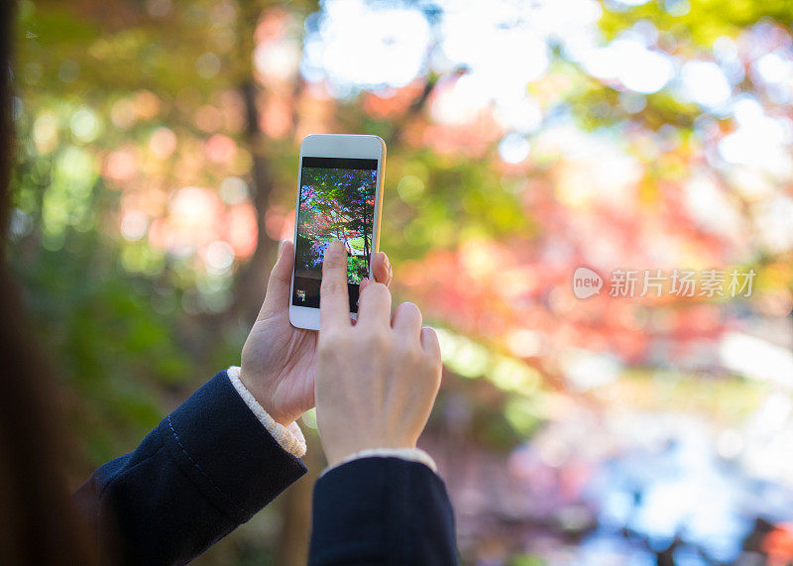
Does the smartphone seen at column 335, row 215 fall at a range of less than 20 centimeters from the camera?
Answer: No
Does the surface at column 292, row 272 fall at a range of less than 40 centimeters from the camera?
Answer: No
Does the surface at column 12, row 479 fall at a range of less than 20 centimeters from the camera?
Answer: No
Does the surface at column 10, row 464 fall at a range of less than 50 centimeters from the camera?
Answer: Yes
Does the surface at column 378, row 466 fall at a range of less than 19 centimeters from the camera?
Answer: No
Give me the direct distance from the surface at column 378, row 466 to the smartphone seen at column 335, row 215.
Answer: A string stretched from the surface at column 378, row 466 to the smartphone seen at column 335, row 215 would measure 215 millimeters.
